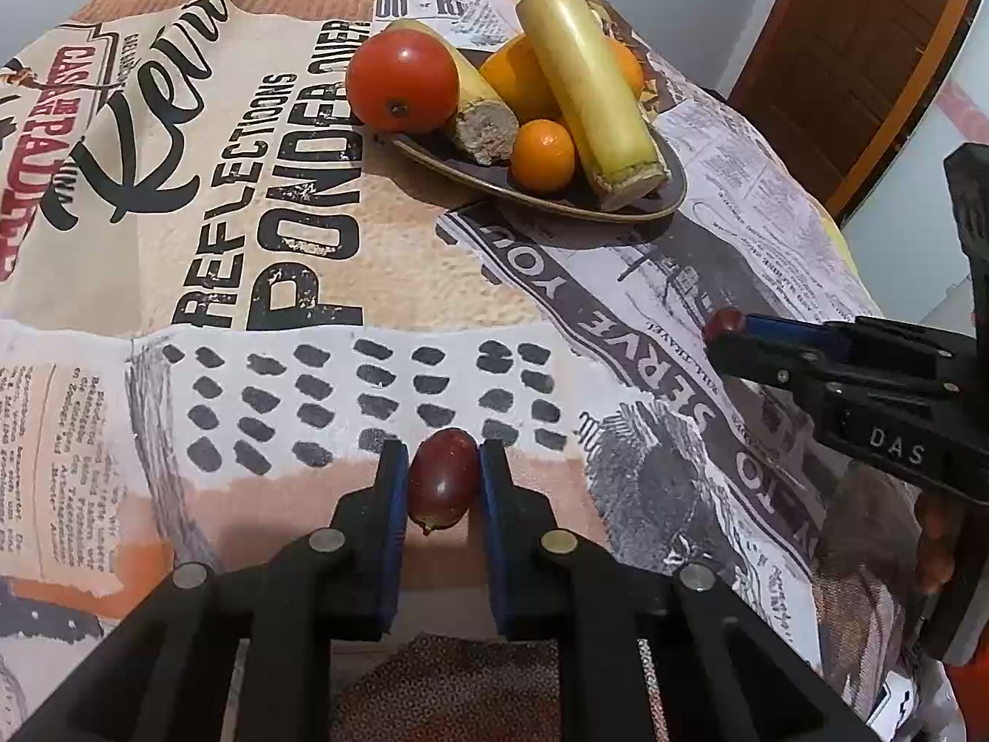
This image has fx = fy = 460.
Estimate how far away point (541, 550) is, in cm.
7.7
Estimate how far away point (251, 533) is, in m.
0.101
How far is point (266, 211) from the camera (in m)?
0.172
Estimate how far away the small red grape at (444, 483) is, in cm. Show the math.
True size ≈ 2.7 cm
Endpoints: (444, 429), (444, 530)
Apparent size = 530 − 429 = 101 px
Depth = focal length × true size ÷ apparent size = 460 × 2.7 ÷ 101 = 12.3 cm
